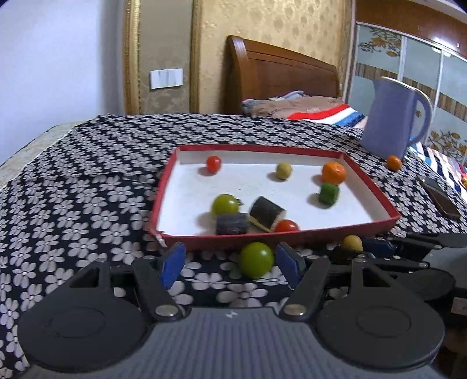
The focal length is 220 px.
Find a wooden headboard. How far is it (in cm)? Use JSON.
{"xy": [261, 70], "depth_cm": 125.7}
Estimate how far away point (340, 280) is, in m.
0.081
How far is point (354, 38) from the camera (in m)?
2.448
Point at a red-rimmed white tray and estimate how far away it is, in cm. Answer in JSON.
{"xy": [364, 212], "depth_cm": 29.5}
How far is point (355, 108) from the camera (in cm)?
296.9
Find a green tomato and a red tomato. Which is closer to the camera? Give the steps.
Green tomato: at (256, 257), depth ≈ 19.3 cm
Red tomato: at (213, 162), depth ≈ 33.7 cm
Comparison: 19.3 < 33.7
Answer: green tomato
